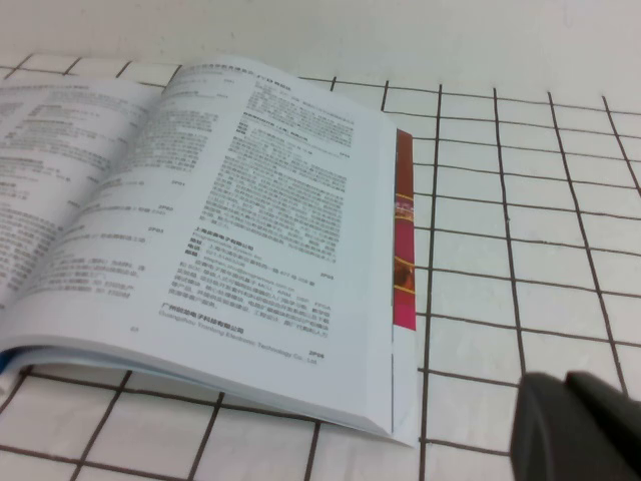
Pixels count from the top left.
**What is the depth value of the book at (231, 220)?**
33.0 centimetres

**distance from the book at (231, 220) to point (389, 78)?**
30.1 centimetres

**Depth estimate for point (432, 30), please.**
53.5 centimetres

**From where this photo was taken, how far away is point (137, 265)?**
28.8 centimetres

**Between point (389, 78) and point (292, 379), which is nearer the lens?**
Point (292, 379)

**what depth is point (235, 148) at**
37.9 centimetres

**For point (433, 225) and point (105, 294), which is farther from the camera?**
Point (433, 225)

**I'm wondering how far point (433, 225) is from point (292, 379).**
16.6 centimetres

